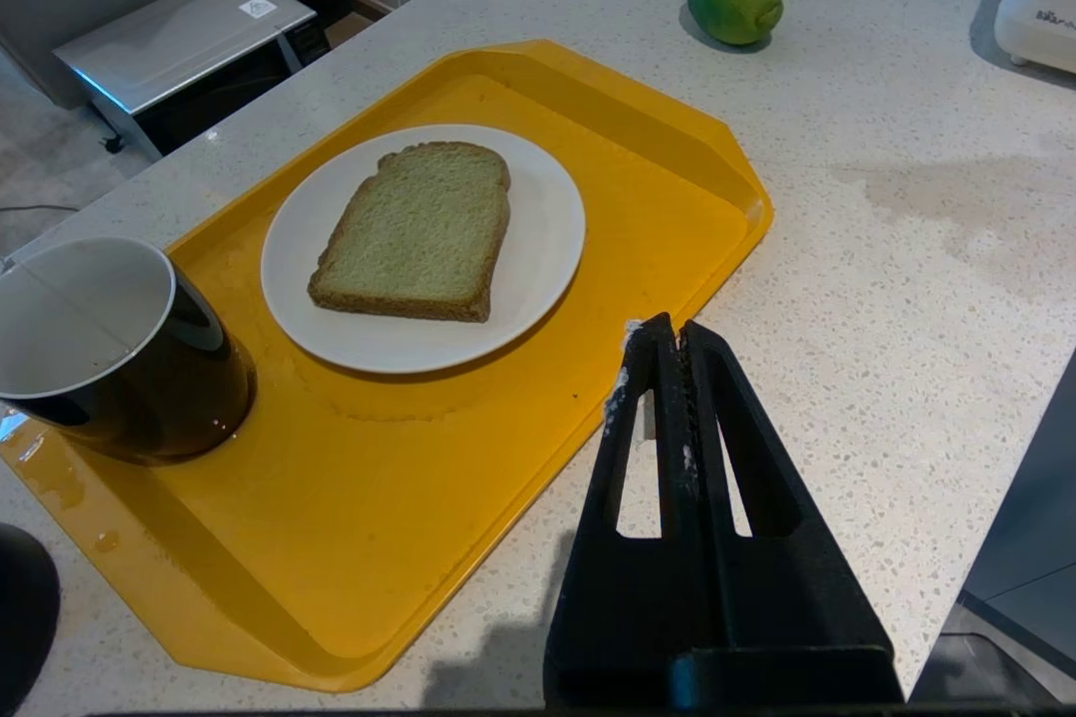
1. quick one: x, y, z of the black mug from the camera in inches? axes x right, y up, z forward.
[-8.4, -0.2, 11.6]
2. Report the vector from the camera to the bread as three numbers in inches, with axes x right, y up, z forward.
[-4.8, 2.8, 15.4]
